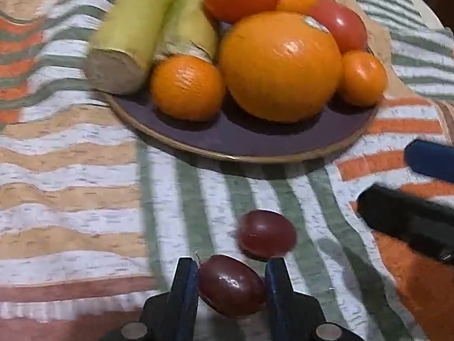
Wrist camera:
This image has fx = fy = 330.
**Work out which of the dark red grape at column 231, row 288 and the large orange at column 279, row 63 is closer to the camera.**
Should be the dark red grape.

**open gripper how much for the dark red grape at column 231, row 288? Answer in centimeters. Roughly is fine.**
My estimate is 3 centimeters.

